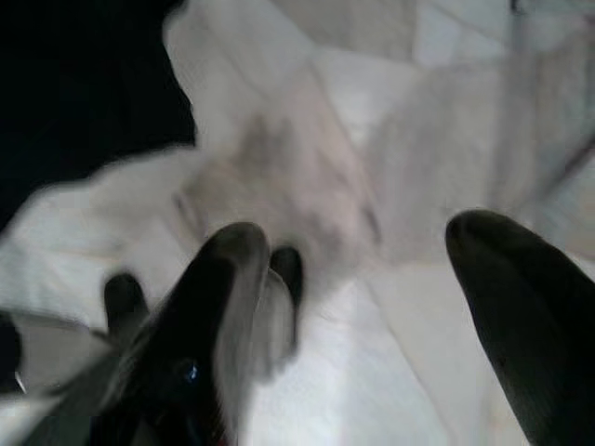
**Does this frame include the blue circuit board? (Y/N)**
N

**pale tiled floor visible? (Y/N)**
Y

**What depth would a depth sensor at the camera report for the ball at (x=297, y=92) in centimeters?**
not in frame

